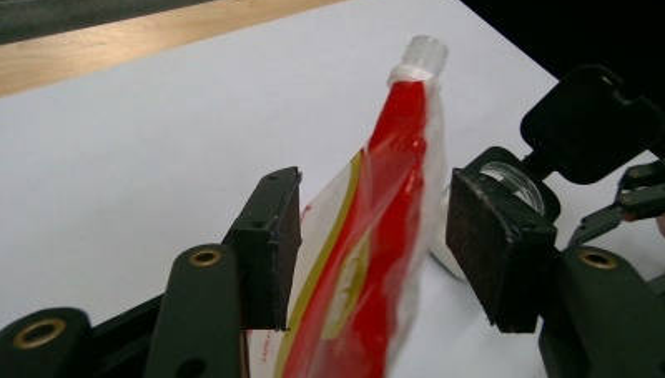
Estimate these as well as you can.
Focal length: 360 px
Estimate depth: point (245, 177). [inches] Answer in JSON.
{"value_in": 12.2}

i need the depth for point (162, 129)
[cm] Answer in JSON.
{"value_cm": 31.1}

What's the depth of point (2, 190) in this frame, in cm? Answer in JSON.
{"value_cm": 25.1}

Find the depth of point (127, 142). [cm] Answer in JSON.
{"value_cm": 29.6}

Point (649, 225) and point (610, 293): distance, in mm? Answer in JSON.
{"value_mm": 496}

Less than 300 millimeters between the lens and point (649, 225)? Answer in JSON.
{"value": false}

